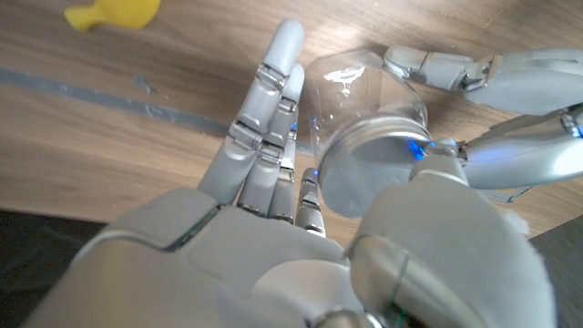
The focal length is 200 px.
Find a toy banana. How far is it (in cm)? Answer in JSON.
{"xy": [114, 12], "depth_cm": 17.6}
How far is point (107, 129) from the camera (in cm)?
24.7
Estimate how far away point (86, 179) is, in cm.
28.9
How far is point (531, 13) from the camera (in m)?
0.179
